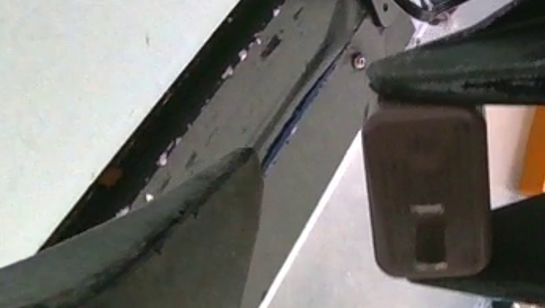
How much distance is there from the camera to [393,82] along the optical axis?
0.14 m

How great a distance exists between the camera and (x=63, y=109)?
28.6 centimetres

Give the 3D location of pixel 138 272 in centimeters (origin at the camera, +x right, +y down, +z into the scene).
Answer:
(-1.6, 1.5, 9.5)

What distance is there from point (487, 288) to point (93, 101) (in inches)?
7.64

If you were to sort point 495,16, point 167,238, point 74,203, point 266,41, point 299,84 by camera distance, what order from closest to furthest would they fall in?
point 167,238, point 495,16, point 74,203, point 266,41, point 299,84

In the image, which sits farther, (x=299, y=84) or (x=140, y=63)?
(x=299, y=84)

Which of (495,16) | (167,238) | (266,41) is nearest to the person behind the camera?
(167,238)

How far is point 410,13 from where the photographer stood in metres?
0.46

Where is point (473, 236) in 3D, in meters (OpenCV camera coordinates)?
(0.044, 0.018, 0.144)

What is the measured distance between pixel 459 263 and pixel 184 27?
21.0cm

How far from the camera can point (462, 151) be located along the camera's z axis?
13.6cm

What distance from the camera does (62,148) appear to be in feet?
0.95

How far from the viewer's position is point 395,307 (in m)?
0.55

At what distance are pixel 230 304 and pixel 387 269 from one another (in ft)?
0.12

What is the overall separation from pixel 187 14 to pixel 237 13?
36 millimetres

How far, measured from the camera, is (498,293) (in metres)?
0.15

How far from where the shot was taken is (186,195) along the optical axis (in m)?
0.12

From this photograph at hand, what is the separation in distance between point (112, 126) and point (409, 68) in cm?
18.7

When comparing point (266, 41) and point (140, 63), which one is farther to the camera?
point (266, 41)

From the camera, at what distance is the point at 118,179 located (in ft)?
1.03

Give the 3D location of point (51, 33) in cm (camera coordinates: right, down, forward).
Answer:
(-8.1, -4.6, 27.4)

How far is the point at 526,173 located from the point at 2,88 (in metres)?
0.63
